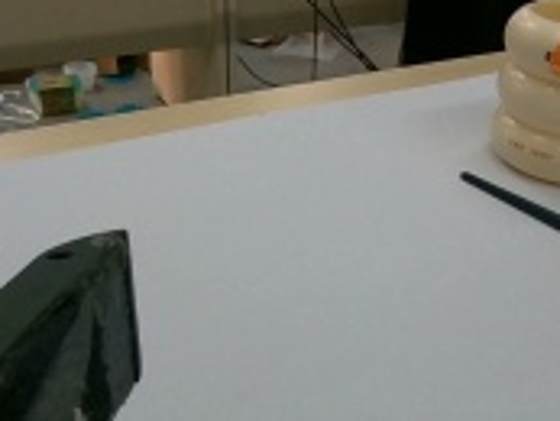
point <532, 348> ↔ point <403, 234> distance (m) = 0.106
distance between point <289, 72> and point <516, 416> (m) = 2.227
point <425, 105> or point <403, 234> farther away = point <425, 105>
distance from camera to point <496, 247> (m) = 0.378
